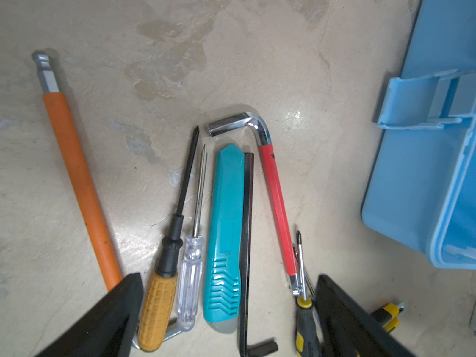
Q1. If one sentence says the orange-handled screwdriver at pixel (159, 305) is not left of centre and another says the orange-handled screwdriver at pixel (159, 305) is not right of centre, which sentence is correct, the second or the first?
A1. the second

Q2. Suppose a coordinate system puts the teal utility knife at pixel (226, 231) at a higher x than the orange hex key at pixel (76, 161). Toward which image side, left or right, does x increase?
A2. right

Q3. Sorting by position in the frame with the highest in the image listed first, which of the teal utility knife at pixel (226, 231) or the orange-handled screwdriver at pixel (159, 305) comes first?
A3. the teal utility knife

Q4. If I flick the orange-handled screwdriver at pixel (159, 305) sideways toward whichever left-or-right border of the image is farthest, does it go right or left?
A4. right

